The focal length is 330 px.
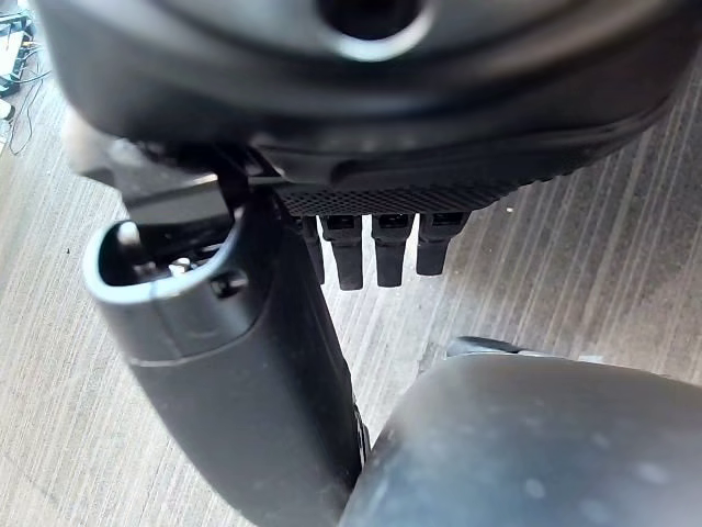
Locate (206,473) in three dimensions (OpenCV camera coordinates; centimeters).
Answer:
(-3.2, 4.4, 7.3)

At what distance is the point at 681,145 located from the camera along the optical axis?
51.6 centimetres

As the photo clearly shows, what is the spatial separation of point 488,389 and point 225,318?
0.067 metres

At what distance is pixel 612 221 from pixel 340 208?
616 mm

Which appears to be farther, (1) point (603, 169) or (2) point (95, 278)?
(1) point (603, 169)

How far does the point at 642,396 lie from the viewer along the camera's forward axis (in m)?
0.077

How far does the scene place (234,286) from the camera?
0.188 feet

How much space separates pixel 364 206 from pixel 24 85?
1.675m

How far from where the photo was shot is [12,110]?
113.2 cm

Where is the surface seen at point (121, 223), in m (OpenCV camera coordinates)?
(-0.042, -0.009, 0.061)

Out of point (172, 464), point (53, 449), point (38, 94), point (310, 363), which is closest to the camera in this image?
point (310, 363)

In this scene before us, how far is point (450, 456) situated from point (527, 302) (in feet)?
1.823

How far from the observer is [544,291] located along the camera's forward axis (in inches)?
21.67

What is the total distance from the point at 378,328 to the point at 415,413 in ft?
1.801

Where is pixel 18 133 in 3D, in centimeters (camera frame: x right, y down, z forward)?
(-114.0, -47.8, 111.4)

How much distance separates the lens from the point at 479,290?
1.907ft

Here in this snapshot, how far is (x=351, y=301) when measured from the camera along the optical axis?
0.655 metres

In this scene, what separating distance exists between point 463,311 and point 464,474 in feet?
1.798

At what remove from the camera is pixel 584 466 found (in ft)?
0.209

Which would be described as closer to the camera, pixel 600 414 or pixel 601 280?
pixel 600 414

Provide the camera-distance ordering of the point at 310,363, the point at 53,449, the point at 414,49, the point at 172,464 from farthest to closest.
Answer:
the point at 53,449
the point at 172,464
the point at 310,363
the point at 414,49

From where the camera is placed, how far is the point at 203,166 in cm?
5.6

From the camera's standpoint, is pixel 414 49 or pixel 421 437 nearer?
pixel 414 49
